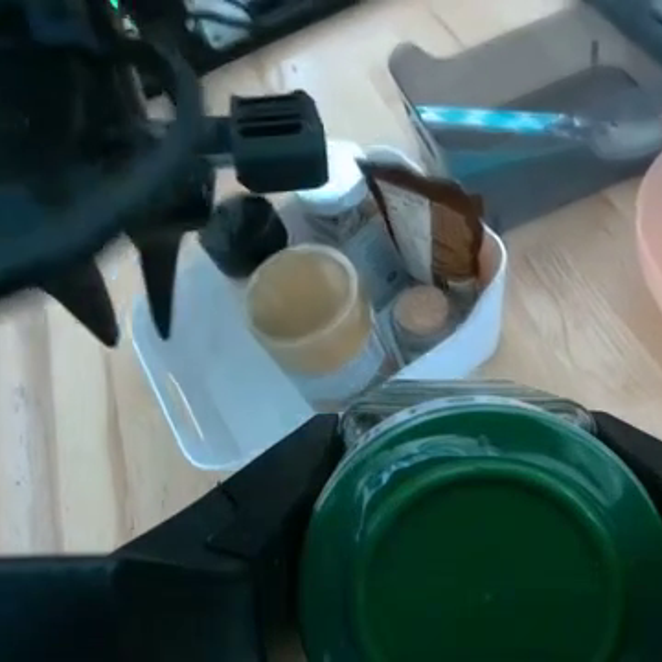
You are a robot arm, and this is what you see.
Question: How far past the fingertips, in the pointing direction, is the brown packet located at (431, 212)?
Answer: about 21.0cm

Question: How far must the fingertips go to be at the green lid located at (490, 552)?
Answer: about 4.1cm

